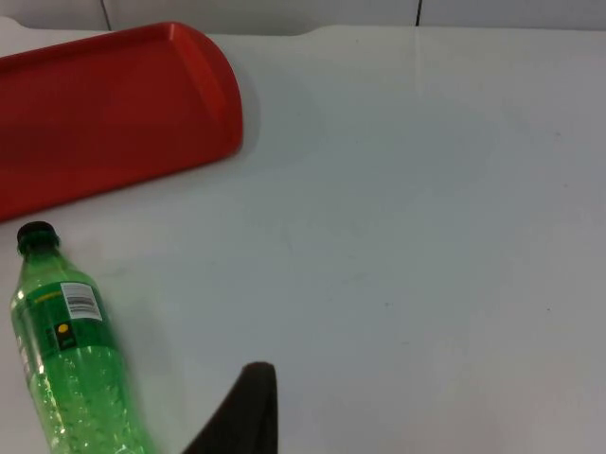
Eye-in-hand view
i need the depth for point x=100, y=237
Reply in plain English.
From the look of it, point x=100, y=237 is 51.4cm from the camera.
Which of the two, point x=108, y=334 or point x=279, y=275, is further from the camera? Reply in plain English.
Looking at point x=108, y=334 and point x=279, y=275, the one further back is point x=279, y=275.
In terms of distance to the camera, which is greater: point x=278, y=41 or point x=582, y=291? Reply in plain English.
Of the pair point x=278, y=41 and point x=582, y=291, the one farther out is point x=278, y=41.
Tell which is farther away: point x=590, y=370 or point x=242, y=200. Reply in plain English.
Comparing point x=590, y=370 with point x=242, y=200, the object at greater depth is point x=242, y=200.
